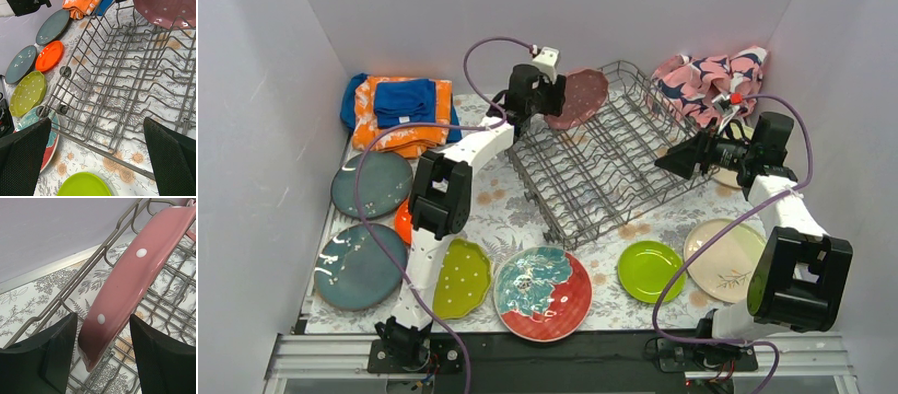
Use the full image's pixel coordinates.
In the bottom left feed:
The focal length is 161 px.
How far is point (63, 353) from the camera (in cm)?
10.2
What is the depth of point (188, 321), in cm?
27.6
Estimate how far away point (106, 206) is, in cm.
26.7
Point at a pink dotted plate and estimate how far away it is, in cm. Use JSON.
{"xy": [139, 276], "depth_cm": 9.1}
